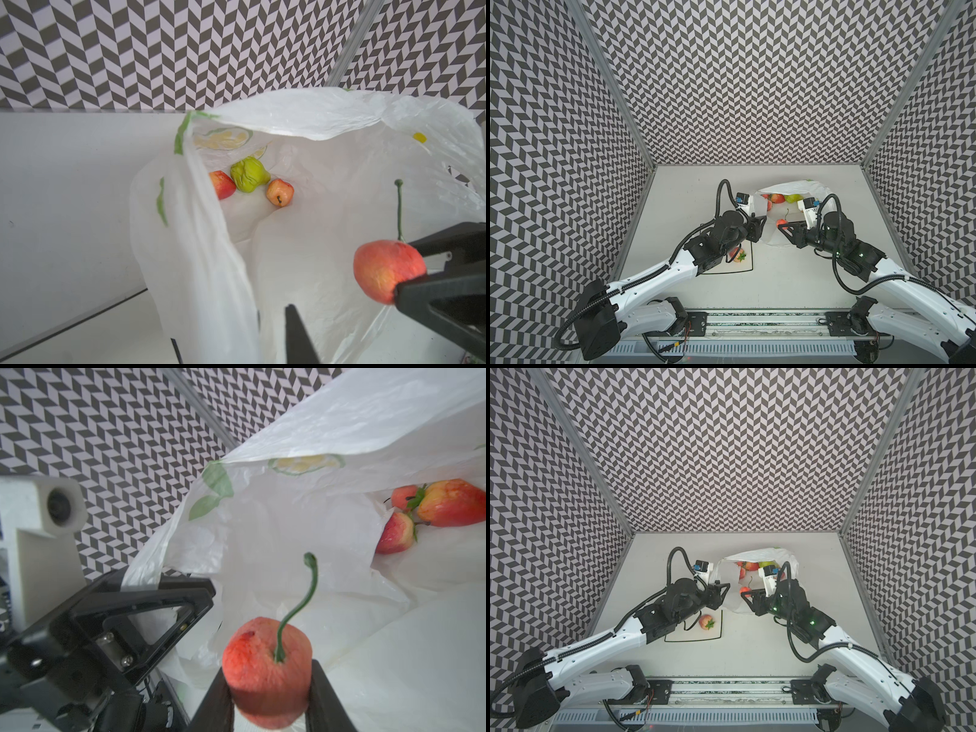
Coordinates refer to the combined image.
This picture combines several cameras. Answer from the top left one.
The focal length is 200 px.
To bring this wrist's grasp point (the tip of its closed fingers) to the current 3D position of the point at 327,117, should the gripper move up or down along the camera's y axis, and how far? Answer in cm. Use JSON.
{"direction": "up", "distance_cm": 9.8}

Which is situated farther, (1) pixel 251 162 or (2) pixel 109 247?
(1) pixel 251 162

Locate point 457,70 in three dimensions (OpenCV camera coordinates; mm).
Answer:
(493, -244, 432)

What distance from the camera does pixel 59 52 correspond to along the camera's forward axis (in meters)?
0.401

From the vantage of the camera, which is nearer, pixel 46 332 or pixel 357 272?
pixel 357 272

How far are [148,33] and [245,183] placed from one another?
31.7cm

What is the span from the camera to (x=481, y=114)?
40.4cm

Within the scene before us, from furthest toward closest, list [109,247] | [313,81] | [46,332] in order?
[313,81] → [109,247] → [46,332]

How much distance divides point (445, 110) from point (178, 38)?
1.539ft

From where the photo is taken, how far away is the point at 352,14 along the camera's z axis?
0.569 meters

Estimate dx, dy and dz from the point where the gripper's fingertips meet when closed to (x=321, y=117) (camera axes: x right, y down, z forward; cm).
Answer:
(4.1, -9.7, 4.1)

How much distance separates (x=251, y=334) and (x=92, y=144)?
1.444ft

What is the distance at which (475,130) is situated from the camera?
13.9cm

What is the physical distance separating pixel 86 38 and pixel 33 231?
0.996 ft

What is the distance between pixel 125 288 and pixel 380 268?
295mm

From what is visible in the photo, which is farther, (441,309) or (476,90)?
(476,90)

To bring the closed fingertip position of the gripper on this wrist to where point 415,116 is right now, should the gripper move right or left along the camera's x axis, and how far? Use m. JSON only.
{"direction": "right", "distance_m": 0.127}

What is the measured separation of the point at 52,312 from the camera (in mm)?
246

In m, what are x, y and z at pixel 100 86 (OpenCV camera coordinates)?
(-0.275, -0.172, 0.456)

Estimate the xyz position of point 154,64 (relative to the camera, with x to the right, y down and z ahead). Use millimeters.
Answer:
(-177, -224, 467)

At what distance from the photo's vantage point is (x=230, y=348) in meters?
0.067

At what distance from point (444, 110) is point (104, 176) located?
1.472 feet

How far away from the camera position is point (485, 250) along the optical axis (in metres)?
0.115

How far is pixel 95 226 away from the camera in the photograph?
1.036 feet

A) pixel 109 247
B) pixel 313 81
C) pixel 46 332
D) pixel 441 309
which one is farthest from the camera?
pixel 313 81

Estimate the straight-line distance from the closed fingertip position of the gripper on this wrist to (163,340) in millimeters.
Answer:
225

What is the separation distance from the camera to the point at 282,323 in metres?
0.275
